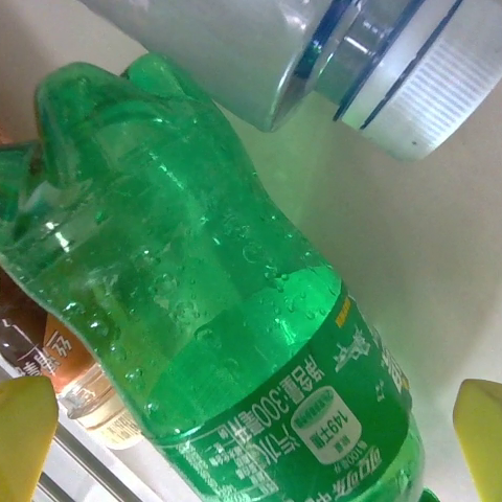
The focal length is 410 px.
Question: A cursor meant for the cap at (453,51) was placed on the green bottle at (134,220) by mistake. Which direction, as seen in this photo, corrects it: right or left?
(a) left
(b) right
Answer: b

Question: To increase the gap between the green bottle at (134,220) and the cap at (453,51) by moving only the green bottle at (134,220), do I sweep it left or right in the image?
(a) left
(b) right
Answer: a

